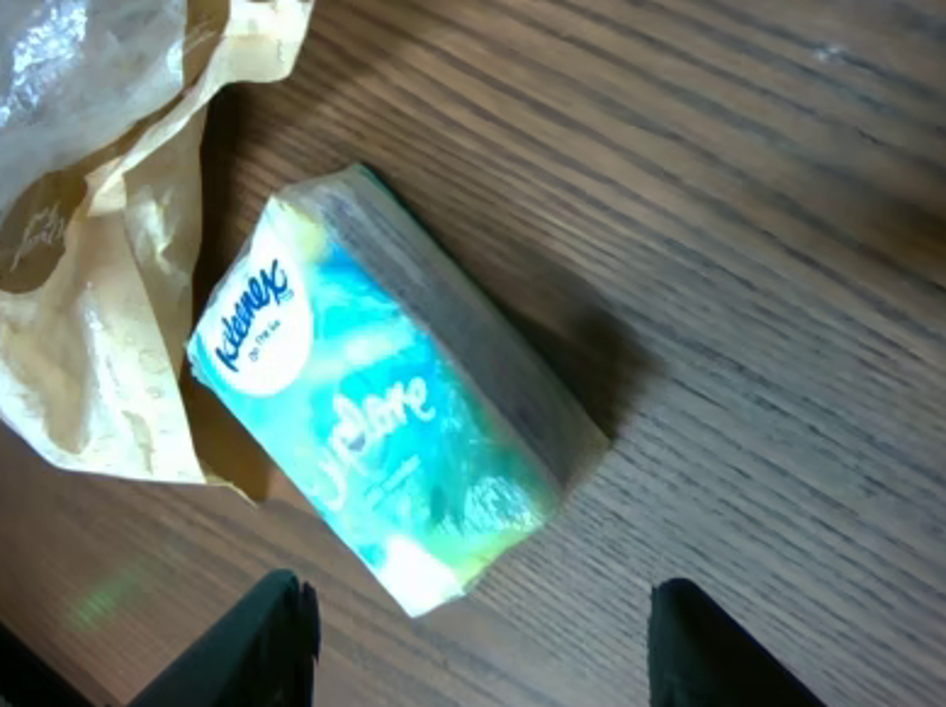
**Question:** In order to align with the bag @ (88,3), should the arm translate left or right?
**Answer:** left

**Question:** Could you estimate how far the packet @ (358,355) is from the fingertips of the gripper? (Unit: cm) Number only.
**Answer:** 5.9

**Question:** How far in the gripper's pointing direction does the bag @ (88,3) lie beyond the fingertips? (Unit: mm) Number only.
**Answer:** 39

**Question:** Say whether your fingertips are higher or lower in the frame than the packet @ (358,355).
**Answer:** lower

